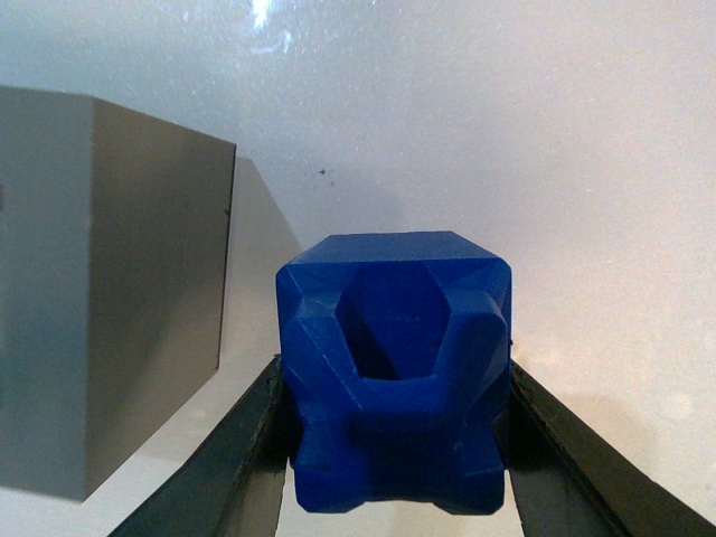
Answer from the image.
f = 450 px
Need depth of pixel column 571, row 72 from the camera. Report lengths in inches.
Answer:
6.4
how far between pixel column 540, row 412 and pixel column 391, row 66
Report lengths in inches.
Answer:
5.5
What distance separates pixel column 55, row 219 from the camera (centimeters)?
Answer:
9.7
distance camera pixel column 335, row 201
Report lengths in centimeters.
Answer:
17.5
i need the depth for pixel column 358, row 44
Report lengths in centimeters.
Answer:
16.9
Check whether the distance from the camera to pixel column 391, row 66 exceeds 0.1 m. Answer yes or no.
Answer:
Yes
